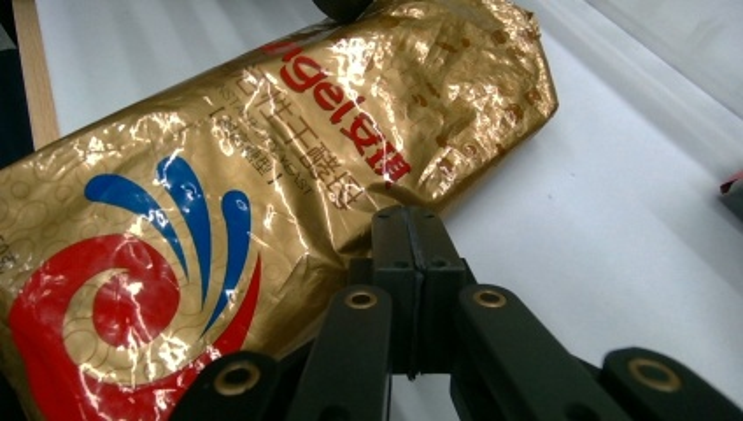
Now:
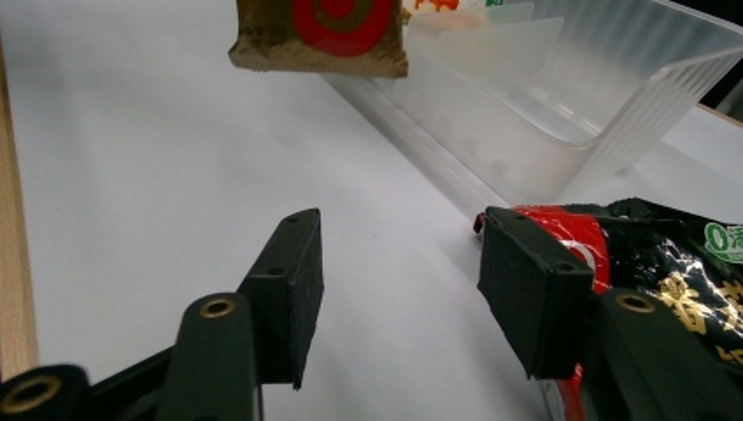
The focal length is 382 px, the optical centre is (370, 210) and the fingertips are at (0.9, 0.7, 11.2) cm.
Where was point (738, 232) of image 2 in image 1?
out of view
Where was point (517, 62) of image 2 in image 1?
out of view
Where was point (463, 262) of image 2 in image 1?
[692, 233]
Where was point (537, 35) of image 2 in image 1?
out of view
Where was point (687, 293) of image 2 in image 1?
out of view
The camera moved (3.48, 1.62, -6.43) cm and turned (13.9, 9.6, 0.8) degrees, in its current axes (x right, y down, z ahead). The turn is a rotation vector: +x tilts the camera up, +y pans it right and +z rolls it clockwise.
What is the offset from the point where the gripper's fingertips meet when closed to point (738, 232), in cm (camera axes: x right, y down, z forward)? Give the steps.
Match in image 1: out of view, so can't triangulate
Depth by eye ≈ 18.5 cm
Right of the camera ≈ 18.0 cm
Down from the camera ≈ 1.1 cm
From the fingertips = (right, down, depth) − fingertips = (18.0, 1.1, 18.5) − (0.9, 0.7, 11.2) = (17.1, 0.4, 7.3) cm
Between the fingers? no
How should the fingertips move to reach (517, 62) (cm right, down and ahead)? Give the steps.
Match in image 1: out of view, so can't triangulate
Depth by eye ≈ 28.9 cm
Right of the camera = (x − centre x) × depth / focal length = (517 − 370) × 28.9 / 382 = 11.1 cm
Down from the camera = (y − centre y) × depth / focal length = (62 − 210) × 28.9 / 382 = -11.2 cm
From the fingertips = (right, down, depth) − fingertips = (11.1, -11.2, 28.9) − (0.9, 0.7, 11.2) = (10.2, -11.9, 17.7) cm
Between the fingers? no
